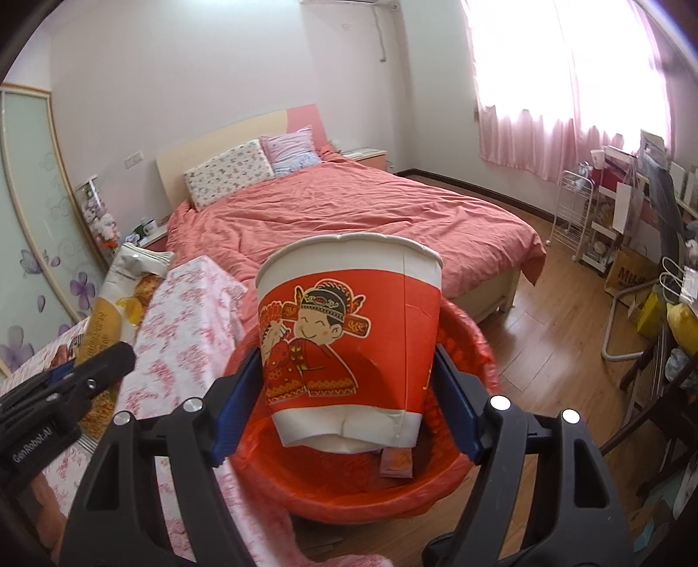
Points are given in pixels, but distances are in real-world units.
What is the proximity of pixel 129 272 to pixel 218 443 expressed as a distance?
13.4 centimetres

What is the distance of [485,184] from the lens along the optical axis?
2.21 m

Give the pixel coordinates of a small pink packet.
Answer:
(397, 462)

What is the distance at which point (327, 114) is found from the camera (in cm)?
219.2

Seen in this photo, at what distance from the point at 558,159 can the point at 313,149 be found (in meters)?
2.01

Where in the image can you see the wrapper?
[114,305]

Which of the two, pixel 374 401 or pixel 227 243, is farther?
pixel 227 243

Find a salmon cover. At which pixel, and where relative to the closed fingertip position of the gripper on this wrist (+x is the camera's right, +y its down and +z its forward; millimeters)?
(358, 214), offset (46, -342, 1004)

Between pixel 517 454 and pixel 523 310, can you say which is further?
pixel 523 310

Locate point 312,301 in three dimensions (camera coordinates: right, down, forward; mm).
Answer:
(-13, 6, 99)

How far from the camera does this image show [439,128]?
2316mm

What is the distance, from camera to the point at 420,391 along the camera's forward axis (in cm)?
9.0

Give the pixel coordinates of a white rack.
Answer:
(576, 214)

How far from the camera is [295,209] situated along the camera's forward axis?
1.34 metres

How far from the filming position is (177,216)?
1.61 meters

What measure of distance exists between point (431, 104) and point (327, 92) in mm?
1070

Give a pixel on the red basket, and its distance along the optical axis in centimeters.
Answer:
[458,476], 14.9 centimeters

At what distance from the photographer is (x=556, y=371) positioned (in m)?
0.83

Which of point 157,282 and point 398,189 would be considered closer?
point 157,282

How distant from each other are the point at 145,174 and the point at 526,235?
8.534 ft

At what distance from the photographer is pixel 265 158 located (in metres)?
1.89

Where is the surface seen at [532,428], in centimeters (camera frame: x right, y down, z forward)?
(5.8, 4.5, 6.0)
